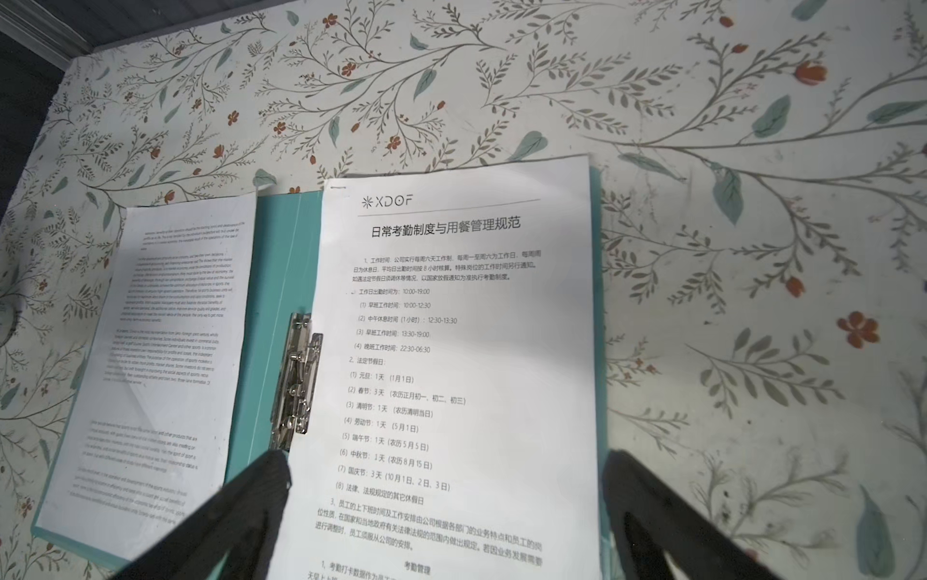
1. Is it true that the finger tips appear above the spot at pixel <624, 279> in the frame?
nope
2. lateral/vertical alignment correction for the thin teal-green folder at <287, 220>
14.2 cm to the left, 0.0 cm up
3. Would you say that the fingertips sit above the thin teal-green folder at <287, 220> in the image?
nope
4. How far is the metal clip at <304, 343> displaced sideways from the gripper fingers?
11.1 cm to the left
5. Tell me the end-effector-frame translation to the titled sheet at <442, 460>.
0.1 cm to the left, 10.1 cm down, 7.6 cm forward
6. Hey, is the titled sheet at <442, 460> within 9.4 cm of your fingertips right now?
nope
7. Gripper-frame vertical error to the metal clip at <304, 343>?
7.0 cm down
